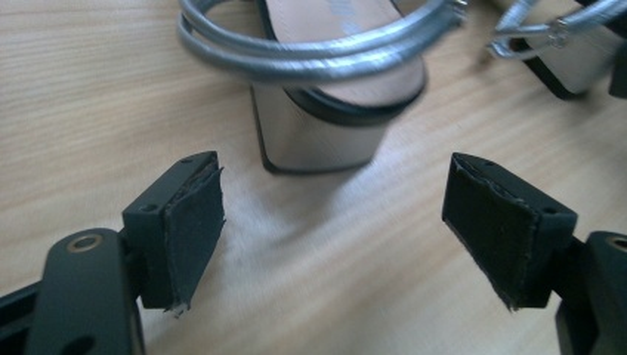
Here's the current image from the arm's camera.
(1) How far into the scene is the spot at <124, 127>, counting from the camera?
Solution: About 125 millimeters
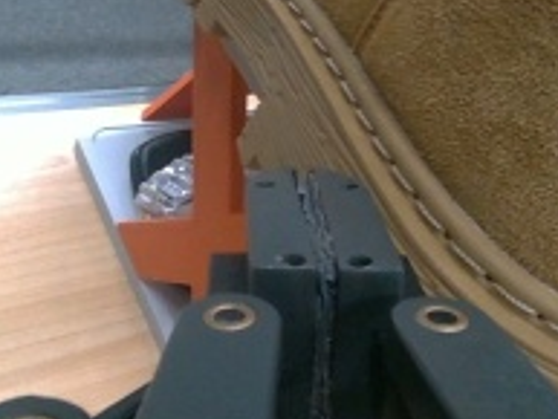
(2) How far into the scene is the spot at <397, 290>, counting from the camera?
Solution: About 86 millimeters
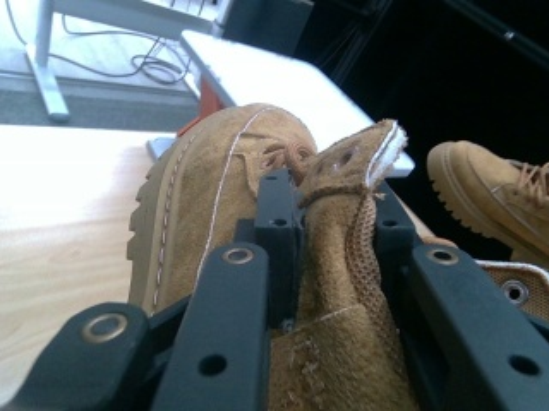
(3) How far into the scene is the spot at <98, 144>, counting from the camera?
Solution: About 498 millimeters
